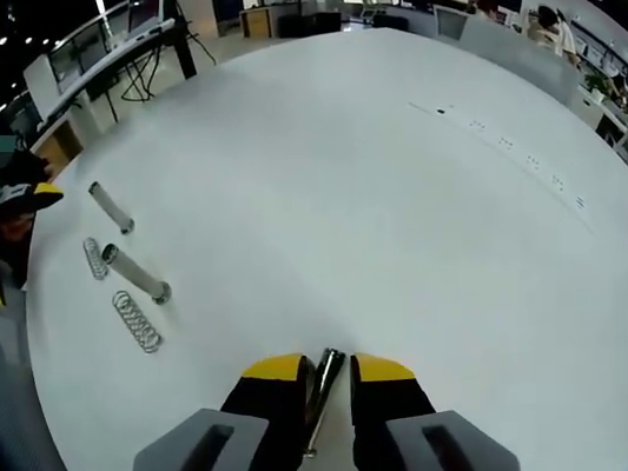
* **estimated depth of pixel (266, 148):** 23.2 cm
* **nearer the camera, pixel (278, 223) or pixel (361, 345):** pixel (361, 345)
* **viewer distance to pixel (278, 224):** 17.7 cm
* **d(pixel (361, 345), pixel (266, 148)):** 19.4 cm
* **depth at pixel (396, 292):** 14.2 cm
